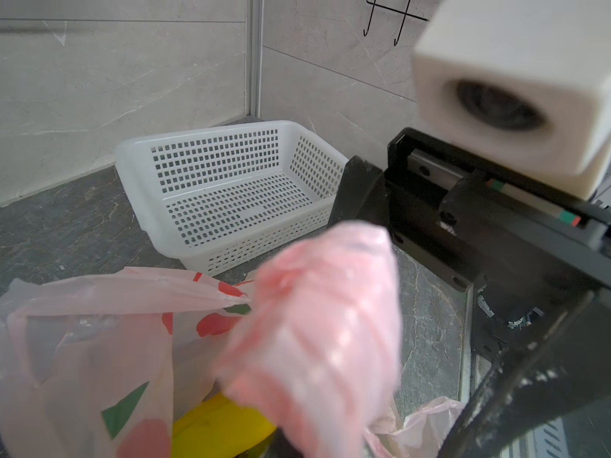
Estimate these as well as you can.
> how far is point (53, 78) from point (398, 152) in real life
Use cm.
59.7 cm
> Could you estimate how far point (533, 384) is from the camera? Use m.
0.074 m
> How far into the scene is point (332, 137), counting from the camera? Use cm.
79.8 cm
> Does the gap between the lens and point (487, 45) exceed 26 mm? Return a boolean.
True
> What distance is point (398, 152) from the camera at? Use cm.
13.0 cm
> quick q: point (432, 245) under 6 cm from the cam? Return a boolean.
False
